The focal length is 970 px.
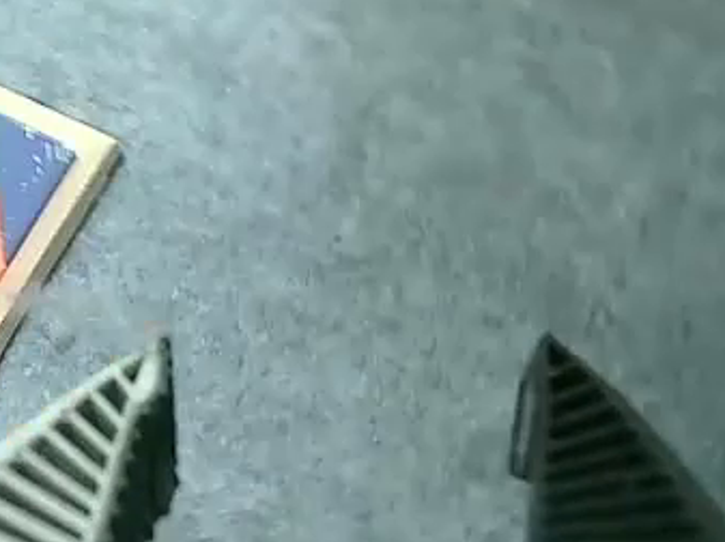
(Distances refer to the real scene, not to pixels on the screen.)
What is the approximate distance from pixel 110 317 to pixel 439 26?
146mm

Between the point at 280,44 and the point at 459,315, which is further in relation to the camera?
the point at 280,44

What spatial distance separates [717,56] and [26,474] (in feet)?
0.867

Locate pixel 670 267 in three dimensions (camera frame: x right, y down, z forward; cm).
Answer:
(8.8, -0.1, 28.7)

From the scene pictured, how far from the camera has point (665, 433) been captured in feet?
0.901

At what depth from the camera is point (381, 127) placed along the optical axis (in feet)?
1.037

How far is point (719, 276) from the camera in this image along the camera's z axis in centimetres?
28.4

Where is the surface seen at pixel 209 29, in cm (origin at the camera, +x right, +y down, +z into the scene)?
(-5.4, -8.6, 33.8)

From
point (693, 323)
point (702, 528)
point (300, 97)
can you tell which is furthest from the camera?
point (300, 97)

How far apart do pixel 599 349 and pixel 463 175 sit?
6.7cm

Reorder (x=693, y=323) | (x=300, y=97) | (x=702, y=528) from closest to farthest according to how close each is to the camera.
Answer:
(x=702, y=528), (x=693, y=323), (x=300, y=97)

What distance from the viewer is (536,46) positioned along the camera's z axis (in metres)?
0.315

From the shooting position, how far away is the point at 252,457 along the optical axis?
295 millimetres

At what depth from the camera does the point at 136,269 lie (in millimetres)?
319

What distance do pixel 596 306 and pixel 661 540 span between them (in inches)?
7.81

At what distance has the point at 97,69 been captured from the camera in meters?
0.343

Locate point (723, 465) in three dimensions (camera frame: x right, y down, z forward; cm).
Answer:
(9.5, 5.1, 27.0)

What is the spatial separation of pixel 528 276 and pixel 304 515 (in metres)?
0.096

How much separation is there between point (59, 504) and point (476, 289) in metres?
0.211

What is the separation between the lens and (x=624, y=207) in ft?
0.966

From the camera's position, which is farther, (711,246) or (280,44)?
(280,44)

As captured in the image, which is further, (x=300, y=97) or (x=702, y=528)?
(x=300, y=97)

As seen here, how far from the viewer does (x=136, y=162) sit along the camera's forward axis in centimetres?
33.0
